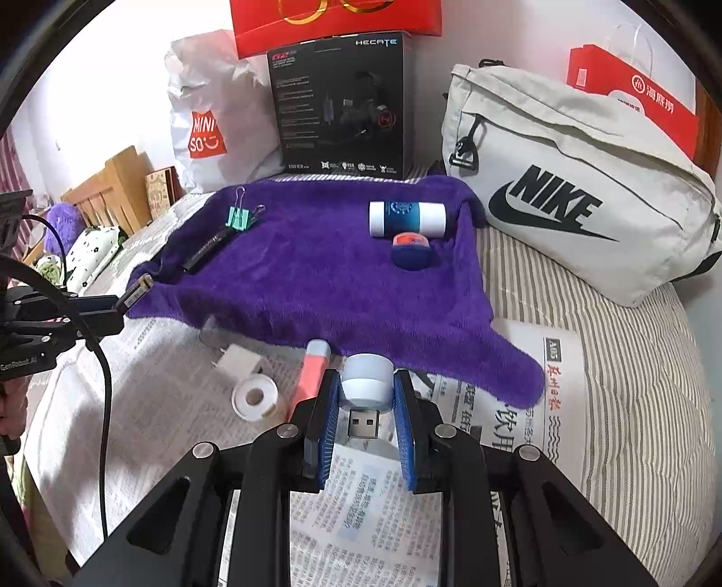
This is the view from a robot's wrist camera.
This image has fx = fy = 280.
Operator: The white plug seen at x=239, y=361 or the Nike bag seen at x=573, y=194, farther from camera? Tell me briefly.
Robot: The Nike bag, it's more distant.
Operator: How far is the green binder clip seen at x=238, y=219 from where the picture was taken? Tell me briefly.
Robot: I'd say 31.2 centimetres.
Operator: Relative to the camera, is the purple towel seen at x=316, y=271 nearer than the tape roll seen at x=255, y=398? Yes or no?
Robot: No
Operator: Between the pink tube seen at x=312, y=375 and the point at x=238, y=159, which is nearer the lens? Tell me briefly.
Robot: the pink tube seen at x=312, y=375
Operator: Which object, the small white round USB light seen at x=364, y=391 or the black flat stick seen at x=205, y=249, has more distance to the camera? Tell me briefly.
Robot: The more distant is the black flat stick.
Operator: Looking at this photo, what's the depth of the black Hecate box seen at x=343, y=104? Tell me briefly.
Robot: The depth is 32.2 centimetres.
